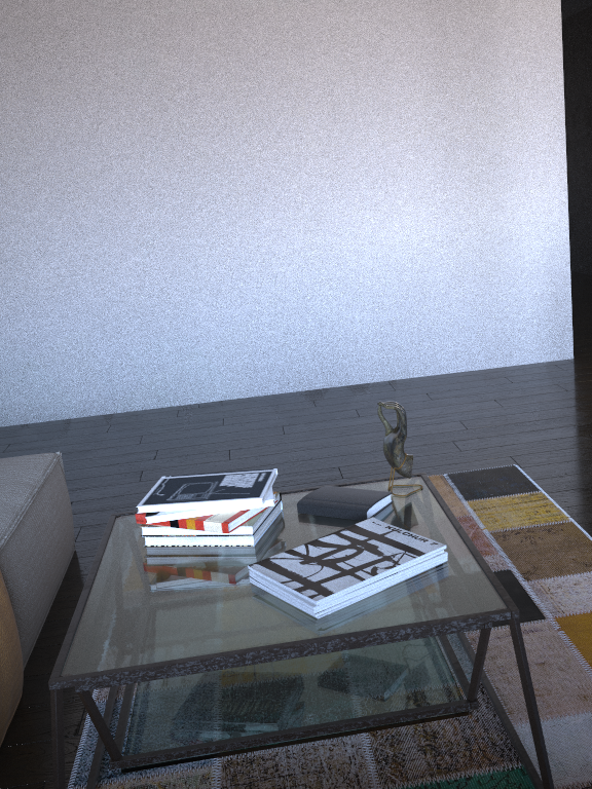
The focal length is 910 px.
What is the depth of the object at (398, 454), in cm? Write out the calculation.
Edge pixels: (386, 401), (406, 496)
True size ~ 22.4 cm
Size in the image = sqrt((406 - 386)**2 + (496 - 401)**2) = 97 px
Depth = focal length * true size / size in the image = 910 * 22.4 / 97 = 210.1 cm
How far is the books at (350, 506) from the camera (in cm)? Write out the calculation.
Edge pixels: (301, 498), (386, 507)
True size ~ 19.3 cm
Size in the image = sqrt((386 - 301)**2 + (507 - 498)**2) = 85 px
Depth = focal length * true size / size in the image = 910 * 19.3 / 85 = 206.6 cm
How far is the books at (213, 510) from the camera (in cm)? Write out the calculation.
Edge pixels: (136, 522), (274, 499)
True size ~ 30.5 cm
Size in the image = sqrt((274 - 136)**2 + (522 - 499)**2) = 140 px
Depth = focal length * true size / size in the image = 910 * 30.5 / 140 = 198.2 cm
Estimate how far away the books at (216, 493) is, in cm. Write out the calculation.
Edge pixels: (140, 501), (270, 491)
True size ~ 28.4 cm
Size in the image = sqrt((270 - 140)**2 + (501 - 491)**2) = 130 px
Depth = focal length * true size / size in the image = 910 * 28.4 / 130 = 198.8 cm
